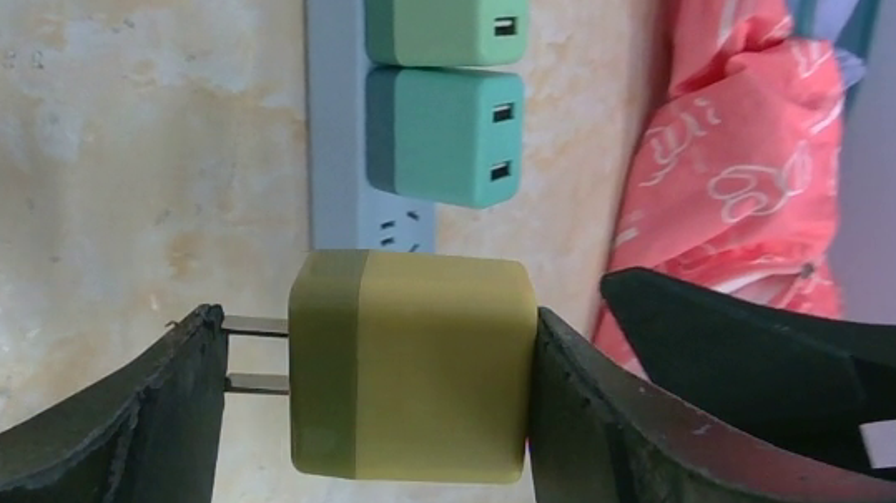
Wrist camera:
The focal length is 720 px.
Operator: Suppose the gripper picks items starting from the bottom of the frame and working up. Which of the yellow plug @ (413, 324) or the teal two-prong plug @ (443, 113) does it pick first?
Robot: the yellow plug
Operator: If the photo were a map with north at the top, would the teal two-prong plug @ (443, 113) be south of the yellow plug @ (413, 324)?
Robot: no
